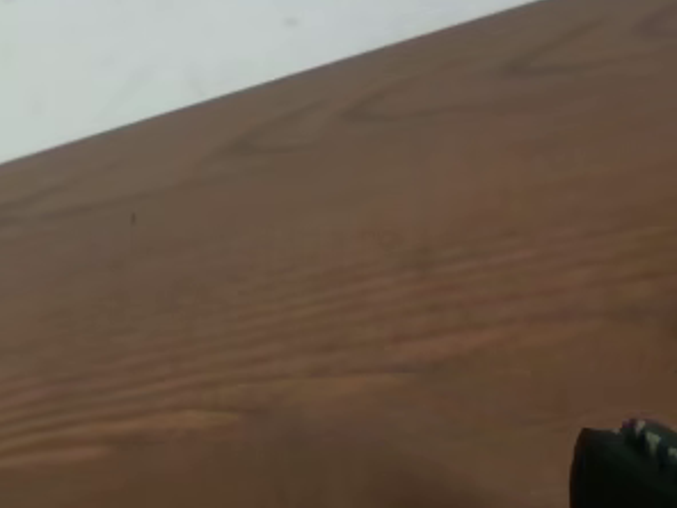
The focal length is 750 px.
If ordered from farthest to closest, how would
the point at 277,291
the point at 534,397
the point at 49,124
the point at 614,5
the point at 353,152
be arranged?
the point at 49,124 > the point at 614,5 > the point at 353,152 > the point at 277,291 > the point at 534,397

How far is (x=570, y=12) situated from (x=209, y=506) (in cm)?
45.1

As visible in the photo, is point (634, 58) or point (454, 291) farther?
point (634, 58)

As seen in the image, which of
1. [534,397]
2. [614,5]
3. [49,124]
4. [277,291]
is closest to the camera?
[534,397]

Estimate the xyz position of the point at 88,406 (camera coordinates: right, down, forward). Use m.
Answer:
(-0.122, 0.074, 0.353)

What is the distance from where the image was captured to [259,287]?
396mm

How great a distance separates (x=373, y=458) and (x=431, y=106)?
0.921 feet

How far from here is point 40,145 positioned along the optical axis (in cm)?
61.1

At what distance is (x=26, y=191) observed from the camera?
0.555 m

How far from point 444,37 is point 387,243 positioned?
25.8 cm

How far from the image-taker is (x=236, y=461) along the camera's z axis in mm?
309

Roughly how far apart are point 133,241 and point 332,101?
0.604 ft

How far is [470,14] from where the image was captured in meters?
0.605

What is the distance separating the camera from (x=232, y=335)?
37.2 cm

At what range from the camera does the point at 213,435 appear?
0.323 m

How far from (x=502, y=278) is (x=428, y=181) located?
0.313 ft

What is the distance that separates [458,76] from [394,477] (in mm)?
326

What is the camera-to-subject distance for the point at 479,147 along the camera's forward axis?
1.486ft

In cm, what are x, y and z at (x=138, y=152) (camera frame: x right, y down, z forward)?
(-15.5, -7.9, 55.9)

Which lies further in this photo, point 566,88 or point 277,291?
point 566,88

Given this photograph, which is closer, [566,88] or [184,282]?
[184,282]

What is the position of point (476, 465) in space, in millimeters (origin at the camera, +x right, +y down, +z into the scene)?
(49, 77, 286)

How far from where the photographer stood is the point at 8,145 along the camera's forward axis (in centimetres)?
60.6
